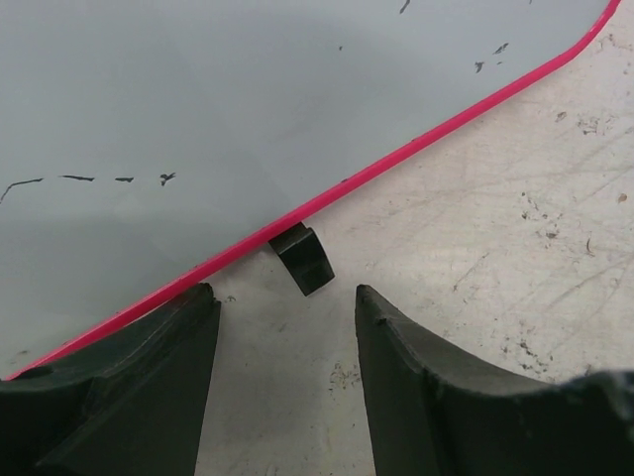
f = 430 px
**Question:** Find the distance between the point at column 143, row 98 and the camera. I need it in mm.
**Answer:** 153 mm or so.

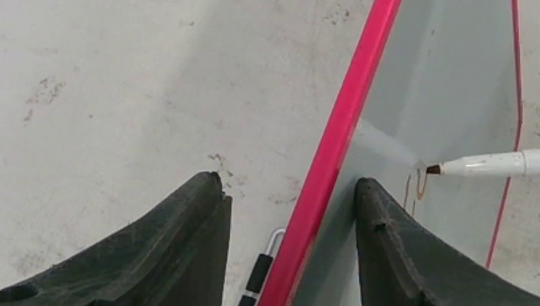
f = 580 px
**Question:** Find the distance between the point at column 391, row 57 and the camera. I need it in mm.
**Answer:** 152 mm or so.

